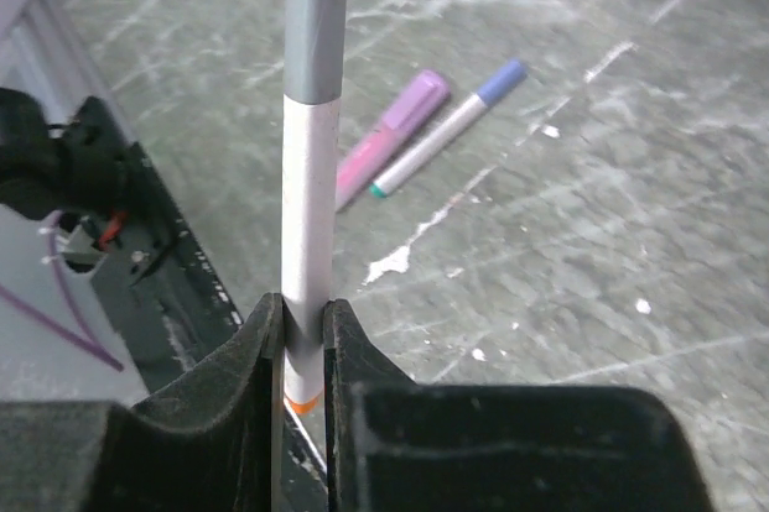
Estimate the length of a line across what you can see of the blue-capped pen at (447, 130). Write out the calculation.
Real size ≈ 12.2 cm
Edge pixels: (374, 195), (522, 65)
Size in the image = √((522 - 374)² + (195 - 65)²) = 197 px
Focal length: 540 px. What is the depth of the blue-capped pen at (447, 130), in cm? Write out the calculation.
Depth = focal length × real size / size in the image = 540 × 12.2 / 197 = 33.4 cm
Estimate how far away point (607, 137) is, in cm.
30.5
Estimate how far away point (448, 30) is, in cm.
35.9
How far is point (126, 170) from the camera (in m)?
0.491
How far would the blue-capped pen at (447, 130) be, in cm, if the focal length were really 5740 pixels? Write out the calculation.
Depth = focal length × real size / size in the image = 5740 × 12.2 / 197 = 355.5 cm
